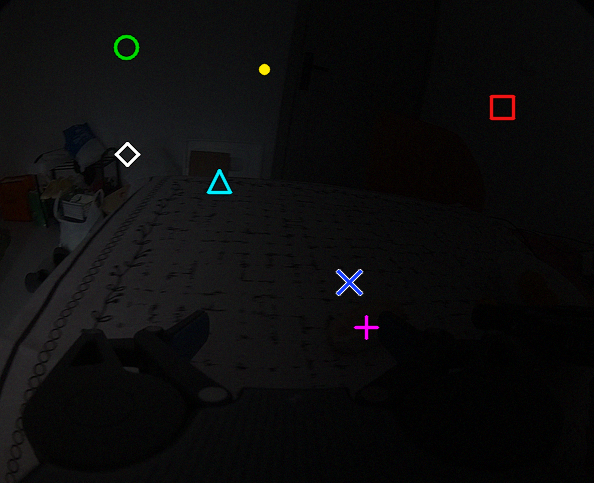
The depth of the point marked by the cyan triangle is forty-two centimetres.
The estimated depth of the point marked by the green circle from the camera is one hundred seven centimetres.
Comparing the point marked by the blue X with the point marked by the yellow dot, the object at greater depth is the point marked by the yellow dot.
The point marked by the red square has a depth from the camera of eighty-five centimetres.
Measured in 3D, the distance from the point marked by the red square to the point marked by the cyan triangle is one hundred twenty-five centimetres.
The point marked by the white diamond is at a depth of one hundred forty-four centimetres.
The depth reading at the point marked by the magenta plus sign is eighteen centimetres.
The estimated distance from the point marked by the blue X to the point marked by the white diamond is one hundred seventy-four centimetres.
